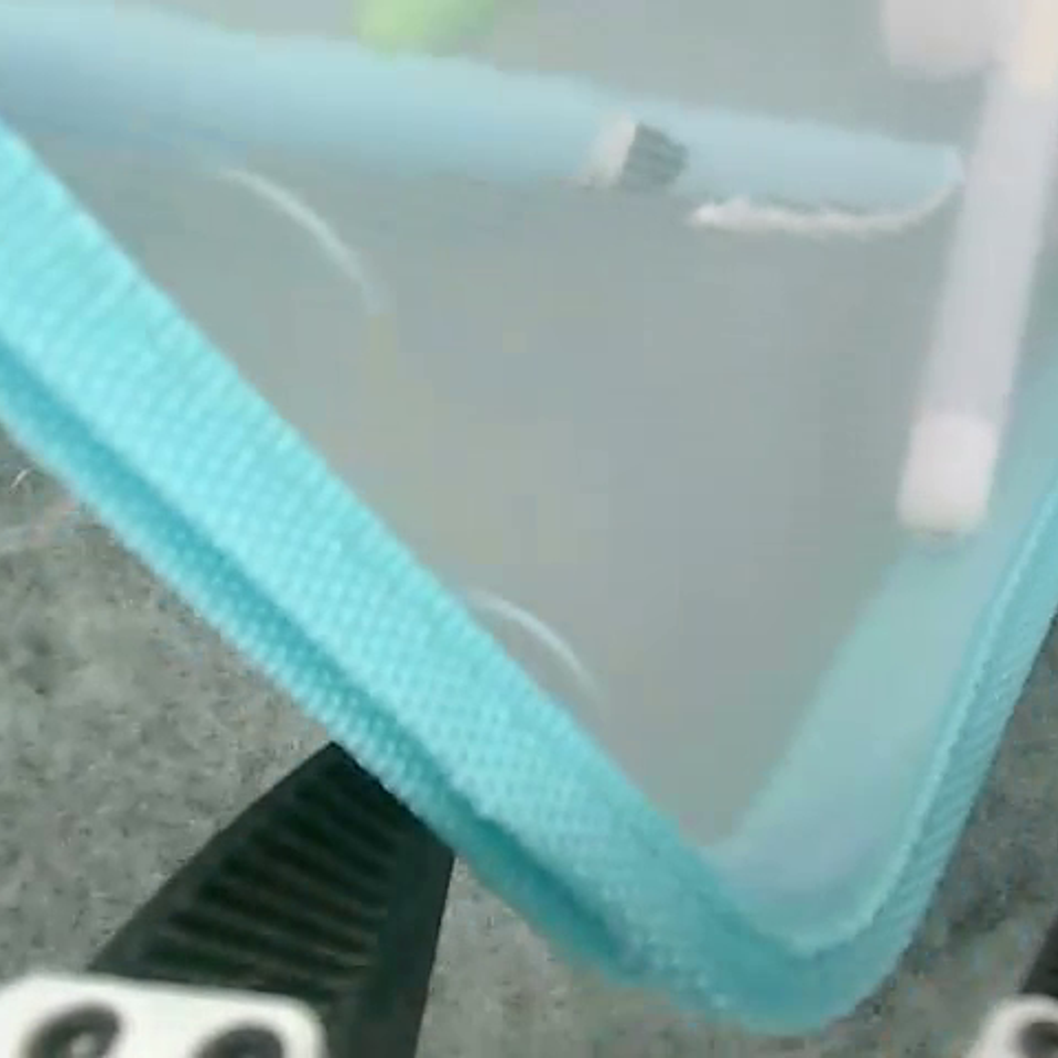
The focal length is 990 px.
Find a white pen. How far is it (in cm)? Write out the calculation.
Position in the image: (979, 289)
Opposite edges: (948, 256), (1034, 272)
Size in the image = sqrt((1034 - 948)^2 + (272 - 256)^2) = 87 px
Real size ≈ 1.5 cm
Depth = focal length * real size / size in the image = 990 * 1.5 / 87 = 17.1 cm
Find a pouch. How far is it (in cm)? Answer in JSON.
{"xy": [594, 510], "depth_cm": 16.1}
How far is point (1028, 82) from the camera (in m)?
0.164
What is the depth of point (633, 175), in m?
0.160
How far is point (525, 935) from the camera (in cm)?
17.9
